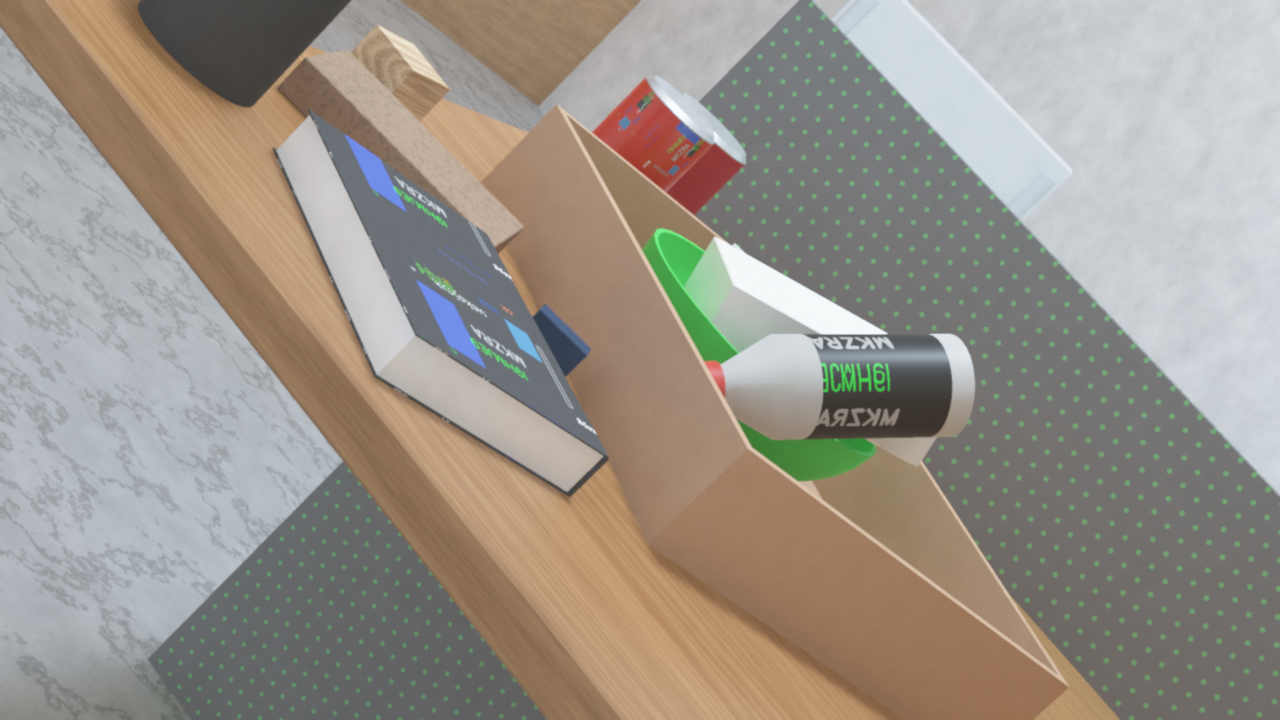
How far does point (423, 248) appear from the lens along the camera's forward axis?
1.244m

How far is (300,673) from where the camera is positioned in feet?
7.024

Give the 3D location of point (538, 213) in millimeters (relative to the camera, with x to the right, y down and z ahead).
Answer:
(-64, -93, 1513)

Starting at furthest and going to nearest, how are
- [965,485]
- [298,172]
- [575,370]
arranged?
[965,485], [575,370], [298,172]

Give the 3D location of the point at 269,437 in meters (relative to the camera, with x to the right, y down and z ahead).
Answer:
(-0.439, 0.092, 2.827)

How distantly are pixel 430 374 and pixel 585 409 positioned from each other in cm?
23.4

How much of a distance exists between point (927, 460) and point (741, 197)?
0.276 m

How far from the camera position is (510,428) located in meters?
1.183

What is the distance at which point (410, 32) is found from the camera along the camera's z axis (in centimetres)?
515.5

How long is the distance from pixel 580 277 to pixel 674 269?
0.147 metres

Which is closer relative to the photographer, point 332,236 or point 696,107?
point 332,236

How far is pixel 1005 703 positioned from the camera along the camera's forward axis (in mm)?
1410

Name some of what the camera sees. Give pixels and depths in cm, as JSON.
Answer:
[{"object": "box", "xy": [394, 137], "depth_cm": 139.1}]

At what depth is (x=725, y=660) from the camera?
121.7 cm

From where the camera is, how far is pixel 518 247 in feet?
4.950

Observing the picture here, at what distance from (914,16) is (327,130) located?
95.23 inches

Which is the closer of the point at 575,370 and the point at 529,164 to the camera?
the point at 575,370

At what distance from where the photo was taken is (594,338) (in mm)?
1398
